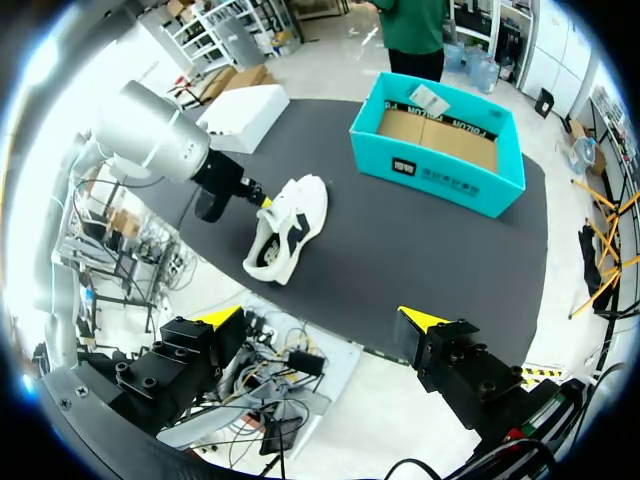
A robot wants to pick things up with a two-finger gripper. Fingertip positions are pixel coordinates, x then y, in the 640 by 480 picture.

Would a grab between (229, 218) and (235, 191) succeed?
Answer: No

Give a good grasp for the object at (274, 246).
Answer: [[251, 208], [258, 177]]

